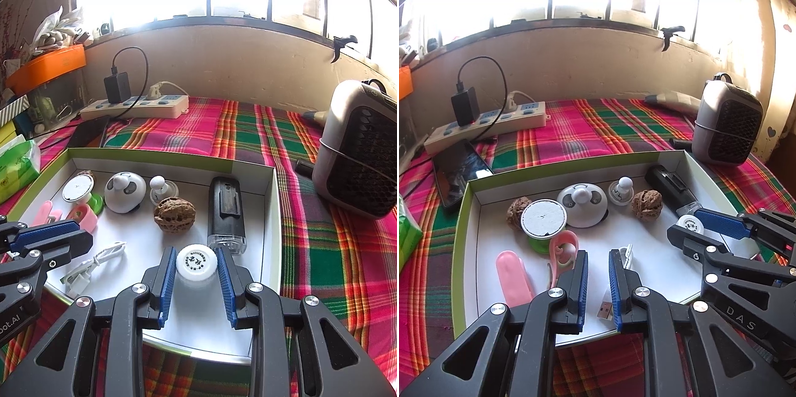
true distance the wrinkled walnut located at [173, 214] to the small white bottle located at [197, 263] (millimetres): 41
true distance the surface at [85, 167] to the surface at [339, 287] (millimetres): 300
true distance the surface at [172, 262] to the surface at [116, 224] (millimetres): 80
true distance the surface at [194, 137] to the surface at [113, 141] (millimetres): 128
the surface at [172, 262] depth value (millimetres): 102
